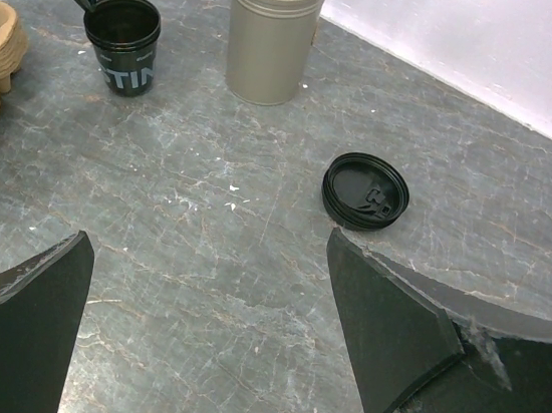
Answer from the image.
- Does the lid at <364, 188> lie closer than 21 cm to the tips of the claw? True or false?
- False
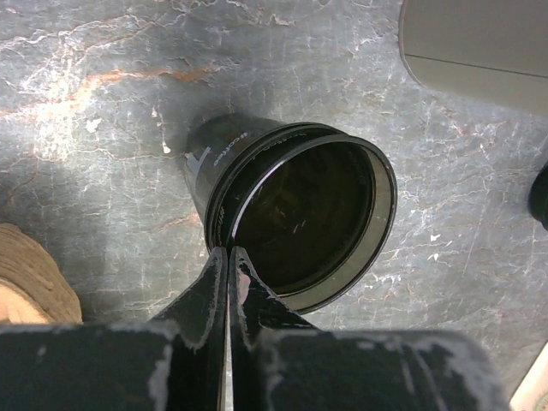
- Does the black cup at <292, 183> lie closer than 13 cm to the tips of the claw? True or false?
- True
